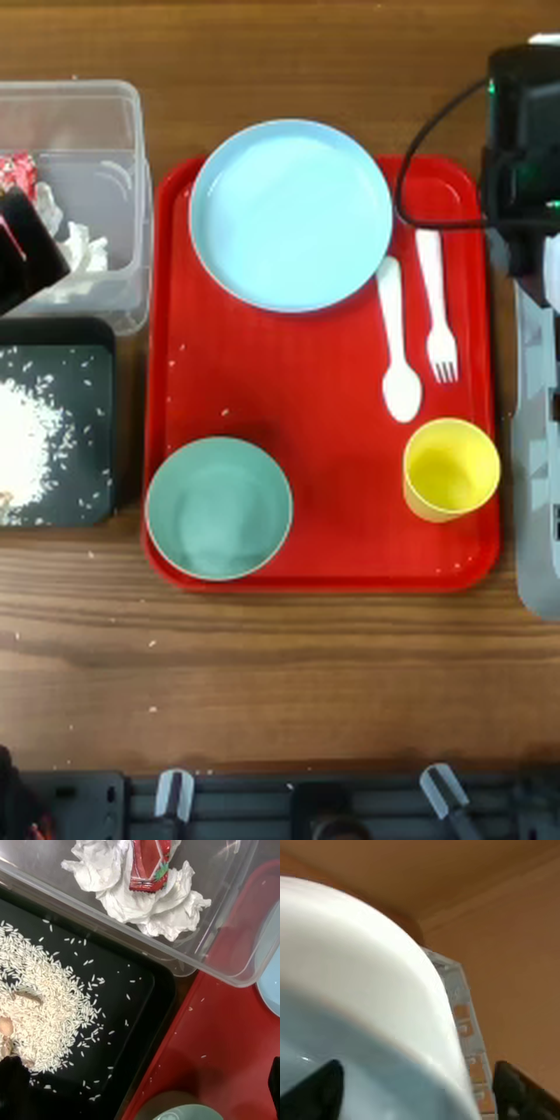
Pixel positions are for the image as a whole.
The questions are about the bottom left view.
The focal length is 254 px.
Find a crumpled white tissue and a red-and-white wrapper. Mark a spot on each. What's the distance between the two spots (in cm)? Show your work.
Crumpled white tissue: at (132, 897), depth: about 21.8 cm
Red-and-white wrapper: at (150, 862), depth: about 21.0 cm
Offset in the image plane: about 3.1 cm
Depth offset = 21.8 - 21.0 = 0.8 cm
Distance = sqrt(offset in the image plane^2 + depth offset^2) = sqrt(3.1^2 + 0.8^2) = 3.2 cm
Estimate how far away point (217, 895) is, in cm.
27.6
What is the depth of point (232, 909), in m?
0.277
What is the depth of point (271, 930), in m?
0.191
